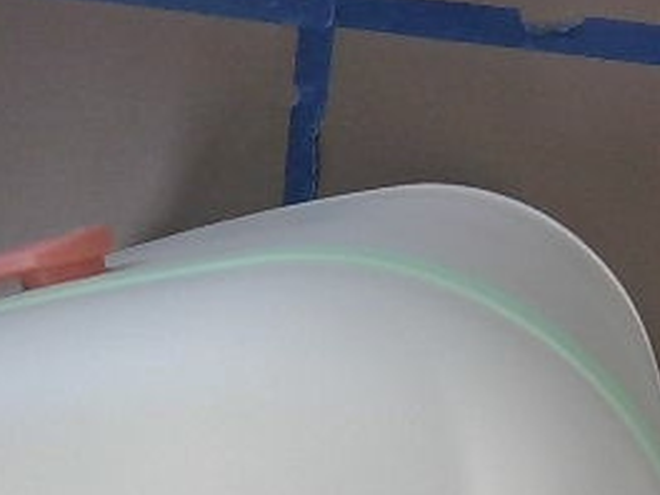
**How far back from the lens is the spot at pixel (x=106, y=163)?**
Roughly 34.4 centimetres

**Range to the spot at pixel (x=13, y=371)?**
Roughly 16.6 centimetres

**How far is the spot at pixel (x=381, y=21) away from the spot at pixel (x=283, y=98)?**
Roughly 3.4 centimetres

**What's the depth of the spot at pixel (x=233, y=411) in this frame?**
Roughly 15.1 centimetres

